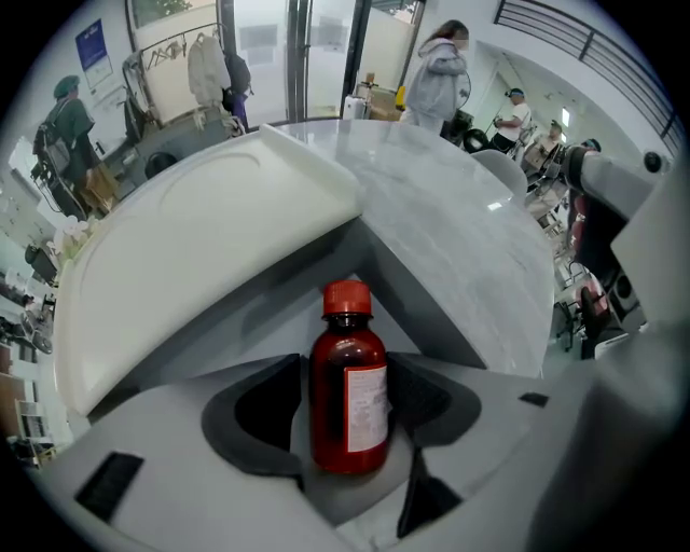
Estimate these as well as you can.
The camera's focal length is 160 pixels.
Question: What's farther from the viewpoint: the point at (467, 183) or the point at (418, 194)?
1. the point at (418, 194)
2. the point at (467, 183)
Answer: 2.

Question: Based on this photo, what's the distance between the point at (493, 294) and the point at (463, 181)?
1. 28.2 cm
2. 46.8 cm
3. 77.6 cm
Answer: 1.

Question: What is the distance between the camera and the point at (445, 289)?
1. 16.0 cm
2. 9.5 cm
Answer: 1.

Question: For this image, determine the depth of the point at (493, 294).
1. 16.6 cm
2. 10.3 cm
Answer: 1.

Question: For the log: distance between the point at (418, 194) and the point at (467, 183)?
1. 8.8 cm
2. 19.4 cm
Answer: 2.

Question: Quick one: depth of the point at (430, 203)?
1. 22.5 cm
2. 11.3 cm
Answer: 1.

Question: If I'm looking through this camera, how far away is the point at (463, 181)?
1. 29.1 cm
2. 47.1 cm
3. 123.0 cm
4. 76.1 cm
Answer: 1.

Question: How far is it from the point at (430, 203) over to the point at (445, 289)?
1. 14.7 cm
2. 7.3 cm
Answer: 1.

